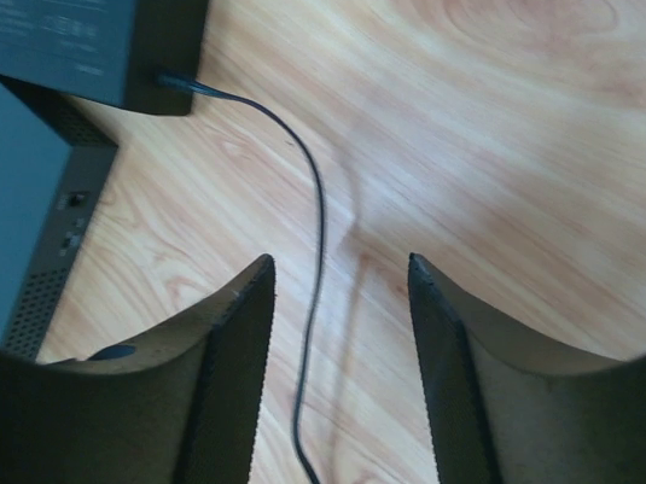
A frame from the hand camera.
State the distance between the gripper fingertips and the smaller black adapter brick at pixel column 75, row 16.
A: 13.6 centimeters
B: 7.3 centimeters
A

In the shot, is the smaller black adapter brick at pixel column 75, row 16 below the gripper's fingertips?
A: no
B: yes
A

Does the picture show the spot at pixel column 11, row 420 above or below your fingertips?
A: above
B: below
B

